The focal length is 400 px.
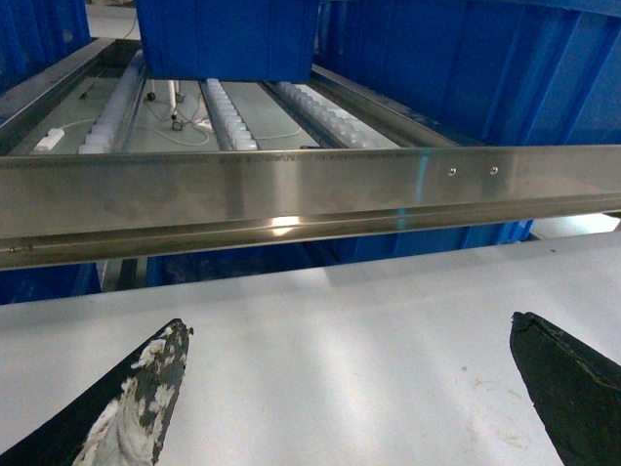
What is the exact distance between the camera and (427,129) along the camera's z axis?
0.485 m

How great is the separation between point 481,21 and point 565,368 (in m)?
0.490

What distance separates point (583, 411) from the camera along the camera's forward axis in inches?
3.03

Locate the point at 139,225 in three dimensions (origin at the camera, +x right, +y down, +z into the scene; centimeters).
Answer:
(-14.6, -0.6, 33.9)

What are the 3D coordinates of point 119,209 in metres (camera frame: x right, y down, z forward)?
(-0.155, -0.019, 0.325)

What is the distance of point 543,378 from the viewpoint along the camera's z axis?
3.50 inches

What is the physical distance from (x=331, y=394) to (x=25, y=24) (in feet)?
2.077

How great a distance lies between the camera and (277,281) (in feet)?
1.514

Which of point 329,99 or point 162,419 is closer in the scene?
point 162,419

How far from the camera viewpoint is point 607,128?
0.492 meters

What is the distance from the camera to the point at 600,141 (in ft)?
1.646

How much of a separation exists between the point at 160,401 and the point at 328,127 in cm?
52.3

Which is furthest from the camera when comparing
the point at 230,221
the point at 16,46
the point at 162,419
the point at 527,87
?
the point at 16,46

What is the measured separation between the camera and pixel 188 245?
36.5 cm

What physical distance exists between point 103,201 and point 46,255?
73 millimetres

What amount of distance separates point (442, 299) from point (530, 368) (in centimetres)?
40.2

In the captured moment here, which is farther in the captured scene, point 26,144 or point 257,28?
point 257,28

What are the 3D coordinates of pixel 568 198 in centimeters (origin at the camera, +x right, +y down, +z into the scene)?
(33.8, -4.5, 50.8)

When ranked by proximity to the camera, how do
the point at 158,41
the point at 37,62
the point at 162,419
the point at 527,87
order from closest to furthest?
the point at 162,419 → the point at 527,87 → the point at 37,62 → the point at 158,41

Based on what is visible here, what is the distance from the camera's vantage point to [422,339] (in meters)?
0.424

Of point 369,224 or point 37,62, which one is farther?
point 37,62

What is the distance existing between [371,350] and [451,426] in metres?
0.100

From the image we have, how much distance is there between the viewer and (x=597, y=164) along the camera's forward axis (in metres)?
0.472
